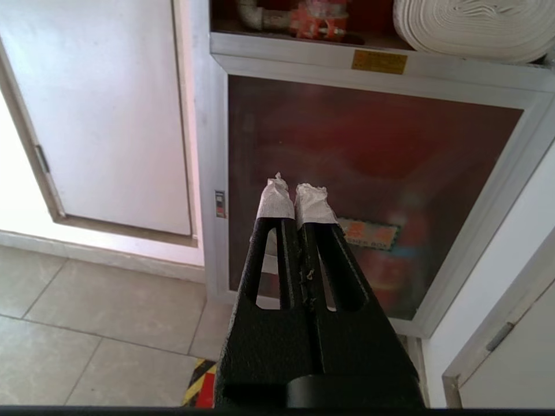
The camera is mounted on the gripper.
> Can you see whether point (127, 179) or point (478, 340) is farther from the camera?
point (127, 179)
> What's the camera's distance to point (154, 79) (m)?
0.989 m
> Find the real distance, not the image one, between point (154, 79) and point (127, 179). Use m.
0.380 m
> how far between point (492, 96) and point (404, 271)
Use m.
0.472 m
